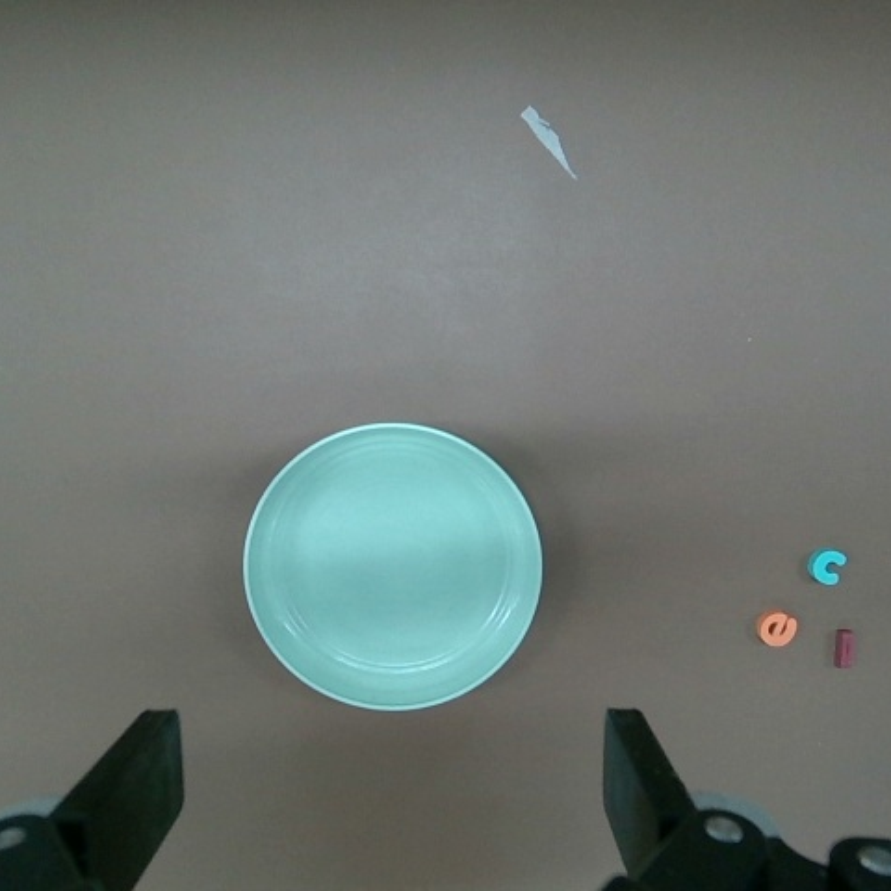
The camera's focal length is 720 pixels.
From the camera, how far is the green plate at (394,548) (cm)?
=> 49.9
Tell me the width of the green plate at (394,548) in the real world. [cm]
=> 19.7
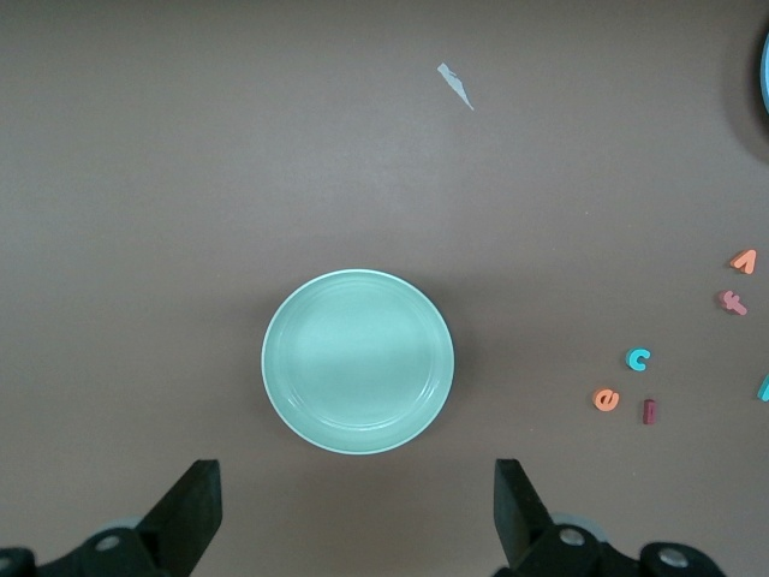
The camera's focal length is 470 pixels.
From the camera, how far is the green plate at (358,351) (cm)?
=> 50.1
